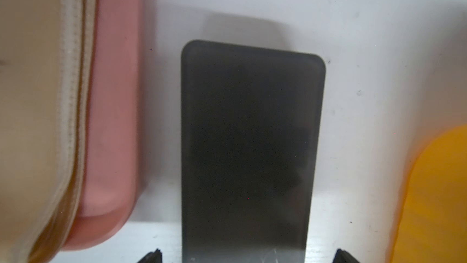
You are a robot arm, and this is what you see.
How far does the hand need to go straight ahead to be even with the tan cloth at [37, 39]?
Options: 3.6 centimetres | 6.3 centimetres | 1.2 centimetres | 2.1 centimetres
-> 3.6 centimetres
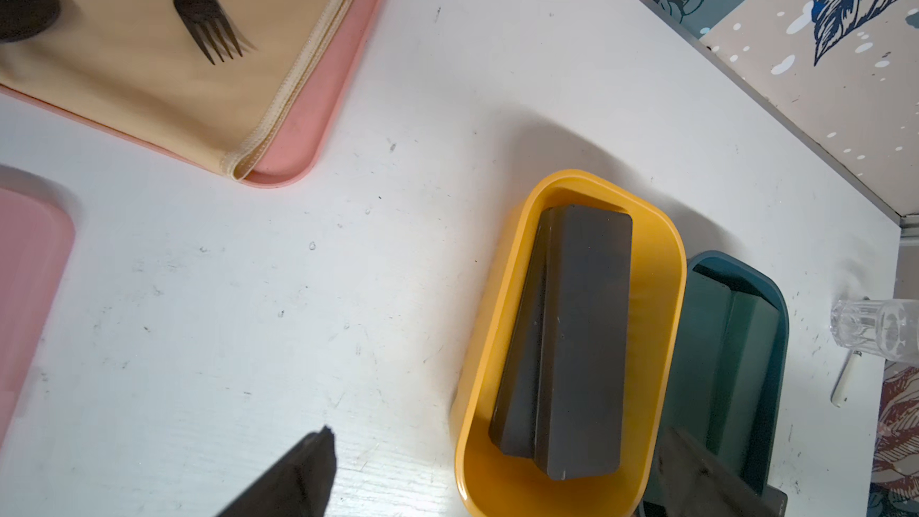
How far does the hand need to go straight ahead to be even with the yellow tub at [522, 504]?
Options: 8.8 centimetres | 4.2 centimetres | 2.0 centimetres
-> 8.8 centimetres
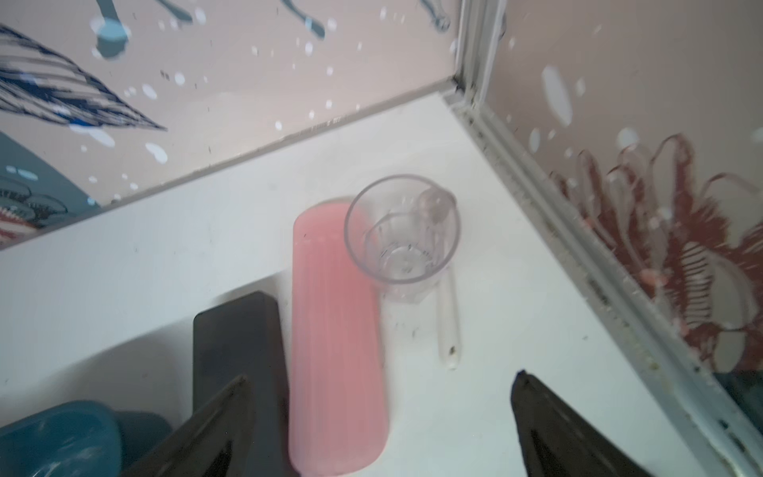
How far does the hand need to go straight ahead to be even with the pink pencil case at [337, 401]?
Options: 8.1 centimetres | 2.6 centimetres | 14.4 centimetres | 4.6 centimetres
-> 8.1 centimetres
